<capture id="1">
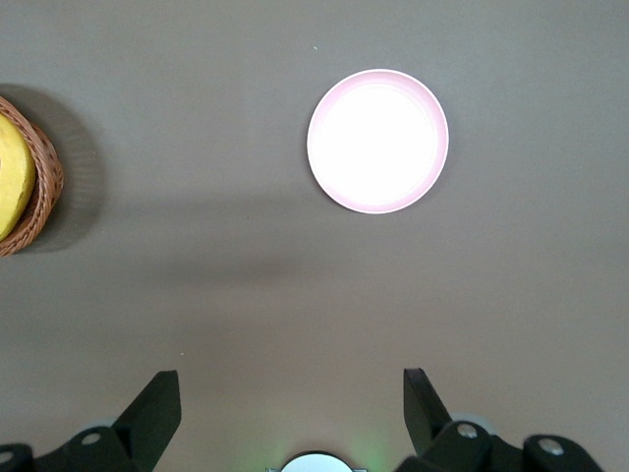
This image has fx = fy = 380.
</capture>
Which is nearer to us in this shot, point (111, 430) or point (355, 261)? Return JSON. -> {"answer": "point (111, 430)"}
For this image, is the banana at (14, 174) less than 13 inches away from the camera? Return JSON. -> {"answer": false}
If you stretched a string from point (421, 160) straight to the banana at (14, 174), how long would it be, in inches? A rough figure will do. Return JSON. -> {"answer_in": 22}
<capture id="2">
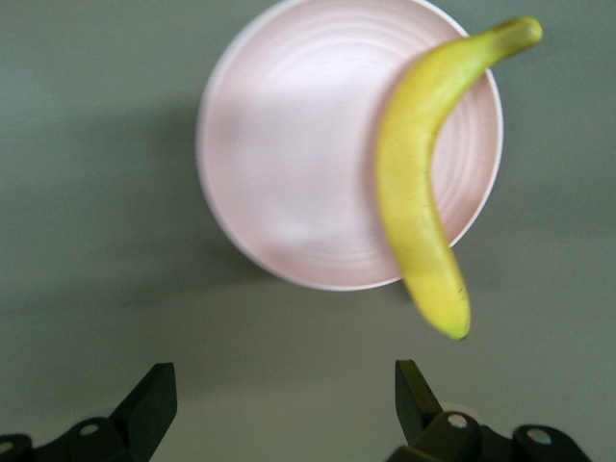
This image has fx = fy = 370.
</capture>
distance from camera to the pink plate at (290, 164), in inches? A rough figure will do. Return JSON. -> {"answer_in": 10}
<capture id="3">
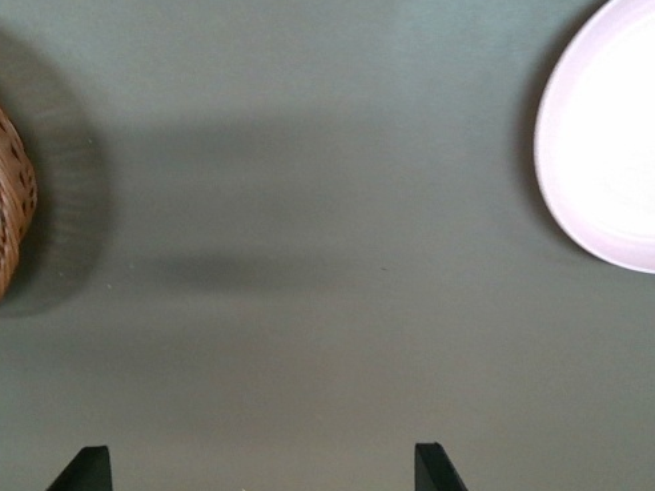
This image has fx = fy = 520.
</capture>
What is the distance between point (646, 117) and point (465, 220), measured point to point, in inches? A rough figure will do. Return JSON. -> {"answer_in": 5}
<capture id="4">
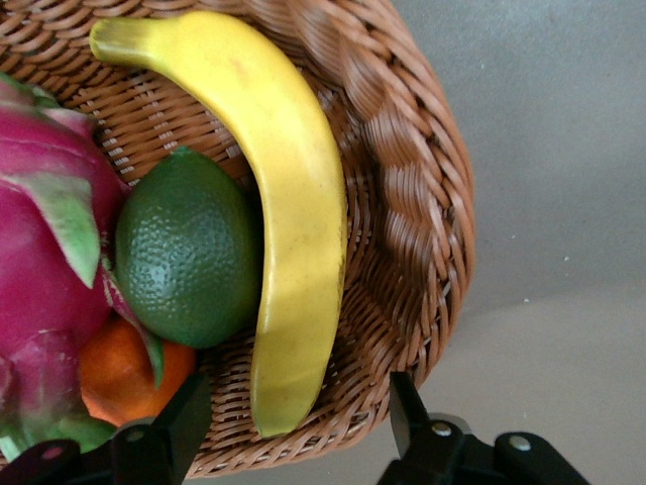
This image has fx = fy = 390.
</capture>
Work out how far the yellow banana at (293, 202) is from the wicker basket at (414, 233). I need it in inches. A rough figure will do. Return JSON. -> {"answer_in": 2}
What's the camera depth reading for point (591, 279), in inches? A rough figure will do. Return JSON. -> {"answer_in": 8}
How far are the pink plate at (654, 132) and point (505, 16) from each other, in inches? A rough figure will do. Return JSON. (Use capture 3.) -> {"answer_in": 5}
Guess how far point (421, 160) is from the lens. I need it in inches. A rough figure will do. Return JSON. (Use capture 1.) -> {"answer_in": 22}
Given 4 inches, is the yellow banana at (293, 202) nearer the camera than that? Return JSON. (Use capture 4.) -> {"answer": false}
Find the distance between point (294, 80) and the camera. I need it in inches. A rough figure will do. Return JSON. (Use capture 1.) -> {"answer_in": 21}
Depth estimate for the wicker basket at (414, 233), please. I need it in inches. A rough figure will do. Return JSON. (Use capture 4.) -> {"answer_in": 6}
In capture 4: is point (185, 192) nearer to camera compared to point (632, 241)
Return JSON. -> {"answer": true}
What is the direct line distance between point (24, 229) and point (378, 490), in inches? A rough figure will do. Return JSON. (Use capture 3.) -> {"answer_in": 15}
